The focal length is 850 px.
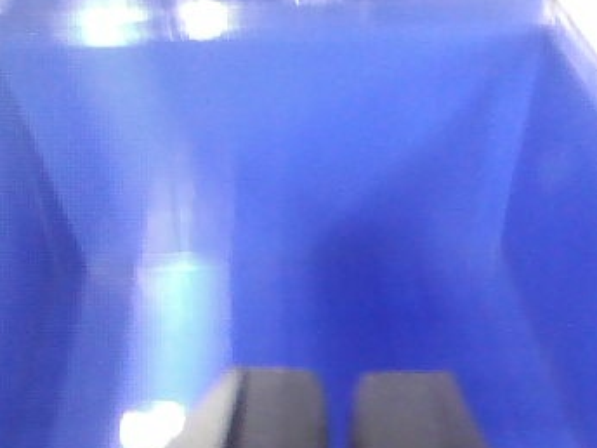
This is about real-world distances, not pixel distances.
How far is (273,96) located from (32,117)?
0.143 metres

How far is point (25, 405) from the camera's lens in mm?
478

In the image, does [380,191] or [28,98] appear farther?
[380,191]

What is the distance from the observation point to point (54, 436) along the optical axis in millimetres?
470

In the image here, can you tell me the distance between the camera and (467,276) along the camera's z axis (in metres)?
0.567

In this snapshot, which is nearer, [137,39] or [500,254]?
[137,39]

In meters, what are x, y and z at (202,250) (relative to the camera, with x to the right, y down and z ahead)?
(-0.064, 0.018, 0.574)

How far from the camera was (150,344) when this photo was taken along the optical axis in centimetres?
52.3

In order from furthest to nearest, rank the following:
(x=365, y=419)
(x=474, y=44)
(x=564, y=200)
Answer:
1. (x=474, y=44)
2. (x=564, y=200)
3. (x=365, y=419)

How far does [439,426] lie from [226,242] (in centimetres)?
47.7

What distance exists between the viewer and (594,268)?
17.11 inches

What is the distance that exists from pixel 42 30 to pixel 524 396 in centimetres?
34.4

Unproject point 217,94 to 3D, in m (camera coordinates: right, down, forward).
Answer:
(-0.048, -0.077, 0.511)

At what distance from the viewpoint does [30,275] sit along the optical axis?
505mm

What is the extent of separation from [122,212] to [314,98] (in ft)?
0.476

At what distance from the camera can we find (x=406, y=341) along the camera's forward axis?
20.62 inches

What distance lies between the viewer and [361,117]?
52.5 cm

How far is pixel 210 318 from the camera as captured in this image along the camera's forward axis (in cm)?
54.1

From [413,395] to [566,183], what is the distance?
0.387 m

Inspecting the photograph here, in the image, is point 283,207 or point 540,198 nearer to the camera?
point 540,198

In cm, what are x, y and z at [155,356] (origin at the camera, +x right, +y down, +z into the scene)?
(-8.6, 7.9, 51.5)

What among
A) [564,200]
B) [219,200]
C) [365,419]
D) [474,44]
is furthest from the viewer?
[219,200]

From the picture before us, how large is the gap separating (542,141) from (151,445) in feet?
0.918
